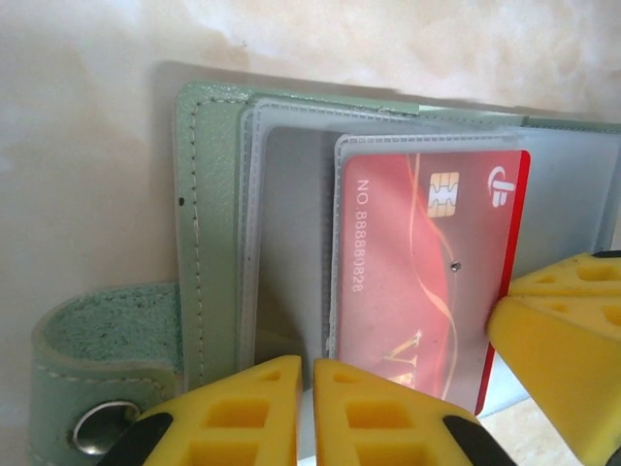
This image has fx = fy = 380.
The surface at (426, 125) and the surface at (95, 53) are 73 millimetres apart.
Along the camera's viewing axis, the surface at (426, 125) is 94 millimetres out.
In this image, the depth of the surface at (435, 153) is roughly 92 millimetres.
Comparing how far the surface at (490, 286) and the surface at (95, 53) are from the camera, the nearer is the surface at (95, 53).
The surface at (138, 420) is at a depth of 62 millimetres.
